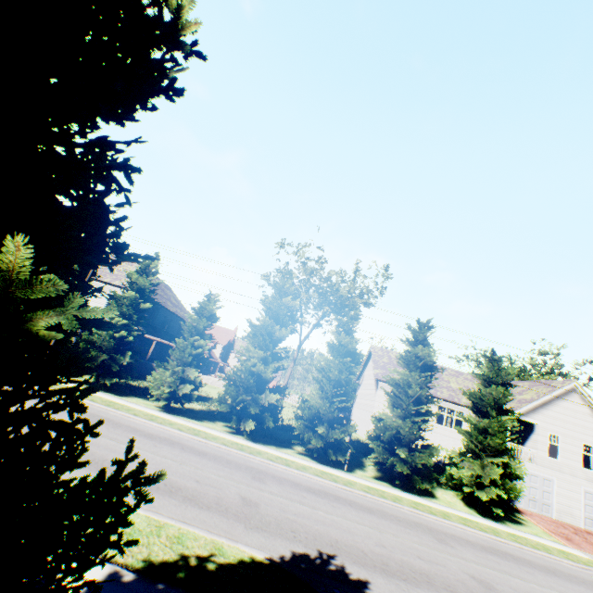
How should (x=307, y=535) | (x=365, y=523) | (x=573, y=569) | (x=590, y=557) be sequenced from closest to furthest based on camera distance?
1. (x=307, y=535)
2. (x=365, y=523)
3. (x=573, y=569)
4. (x=590, y=557)

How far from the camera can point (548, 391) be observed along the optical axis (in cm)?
2616

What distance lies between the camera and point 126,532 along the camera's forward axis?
6449 millimetres

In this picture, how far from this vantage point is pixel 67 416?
43.0ft

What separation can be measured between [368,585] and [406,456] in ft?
44.0

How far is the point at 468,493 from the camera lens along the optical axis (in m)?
20.5

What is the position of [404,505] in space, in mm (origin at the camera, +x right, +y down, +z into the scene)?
(5612, 10862, 15414)

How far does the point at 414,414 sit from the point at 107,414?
62.6 feet

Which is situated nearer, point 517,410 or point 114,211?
point 114,211

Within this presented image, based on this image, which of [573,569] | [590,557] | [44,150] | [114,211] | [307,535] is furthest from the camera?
[590,557]

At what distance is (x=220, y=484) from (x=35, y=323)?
1150 cm

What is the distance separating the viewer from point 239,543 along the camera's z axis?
7.59 m

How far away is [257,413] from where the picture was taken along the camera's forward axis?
20.3 m

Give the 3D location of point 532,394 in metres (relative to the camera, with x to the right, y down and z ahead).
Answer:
(21.55, 8.93, 27.09)

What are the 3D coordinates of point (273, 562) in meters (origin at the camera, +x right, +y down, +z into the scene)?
(-0.54, 6.30, 7.01)

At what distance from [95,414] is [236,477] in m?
8.11

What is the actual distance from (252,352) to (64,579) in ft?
59.4

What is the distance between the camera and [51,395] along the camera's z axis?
2.56 metres

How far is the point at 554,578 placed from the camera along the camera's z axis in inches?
472

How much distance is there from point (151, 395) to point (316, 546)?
19.7m

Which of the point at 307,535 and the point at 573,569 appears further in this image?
the point at 573,569

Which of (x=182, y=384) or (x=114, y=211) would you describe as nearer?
(x=114, y=211)

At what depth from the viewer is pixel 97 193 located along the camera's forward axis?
2389mm
